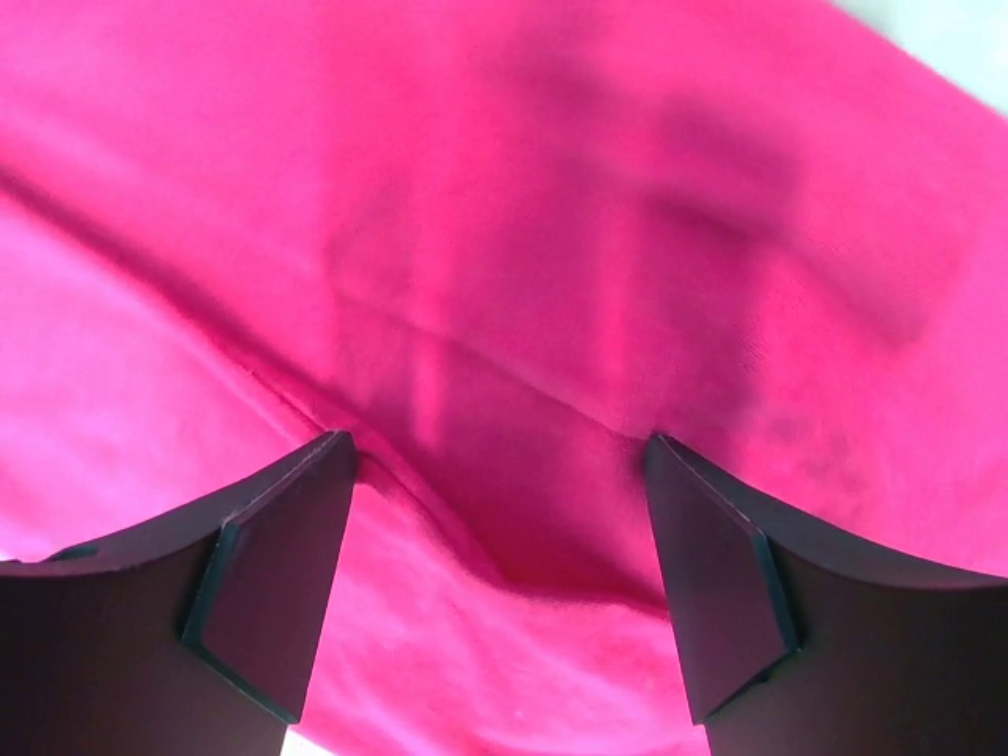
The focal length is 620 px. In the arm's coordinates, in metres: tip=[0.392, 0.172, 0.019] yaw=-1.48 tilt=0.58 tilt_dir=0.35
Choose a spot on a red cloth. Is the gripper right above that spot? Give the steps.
Red cloth: at (501, 240)
Where the gripper would land: (494, 451)
Offset right in the image ≈ 0.002 m
Offset up in the image ≈ 0.050 m
Image right, in the arm's axes = (cos(yaw), sin(yaw)) = (cos(-1.48), sin(-1.48)) = (0.091, -0.996)
Image up, in the arm's axes = (-sin(yaw), cos(yaw)) = (0.996, 0.091)
Move = offset right × image right + offset up × image up = 0.002 × (0.091, -0.996) + 0.050 × (0.996, 0.091) = (0.050, 0.003) m
Goal = tip + move = (0.392, 0.172) + (0.050, 0.003) = (0.442, 0.175) m
Length of the move = √(0.050² + 0.003²) = 0.050 m
Lined up (within 0.02 m)? 0.050 ≥ 0.02, so no
